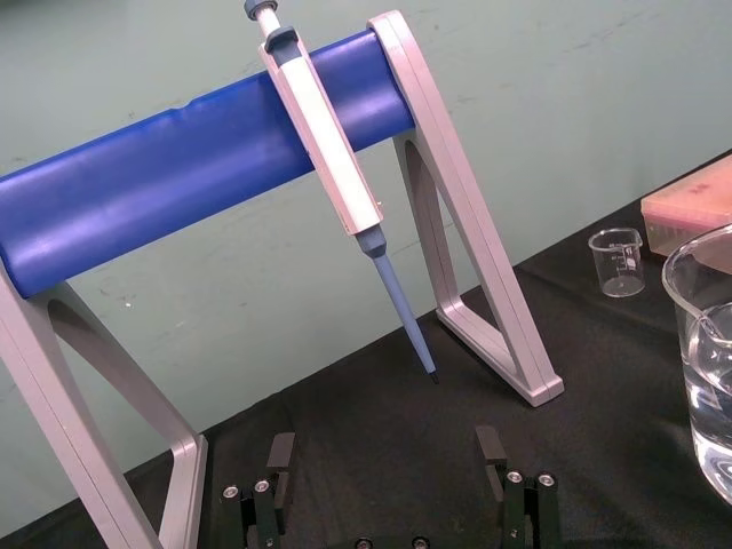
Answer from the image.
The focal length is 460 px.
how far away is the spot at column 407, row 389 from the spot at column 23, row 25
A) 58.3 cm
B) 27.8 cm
A

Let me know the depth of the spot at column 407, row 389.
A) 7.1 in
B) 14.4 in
B

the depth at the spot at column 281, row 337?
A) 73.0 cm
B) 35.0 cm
A

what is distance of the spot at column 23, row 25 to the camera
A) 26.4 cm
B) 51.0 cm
B

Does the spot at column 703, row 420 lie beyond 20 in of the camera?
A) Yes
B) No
B

